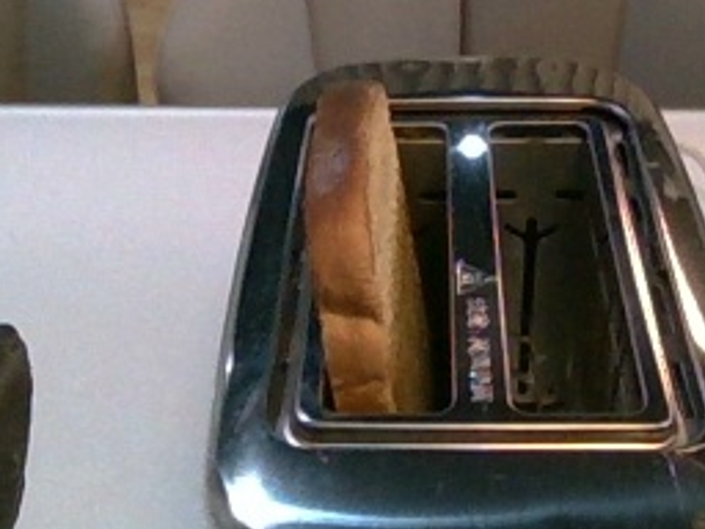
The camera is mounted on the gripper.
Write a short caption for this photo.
Bread in a shiny metal toaster
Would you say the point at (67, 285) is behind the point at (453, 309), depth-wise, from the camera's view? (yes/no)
yes
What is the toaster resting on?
The toaster is on a white tabletop.
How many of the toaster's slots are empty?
One
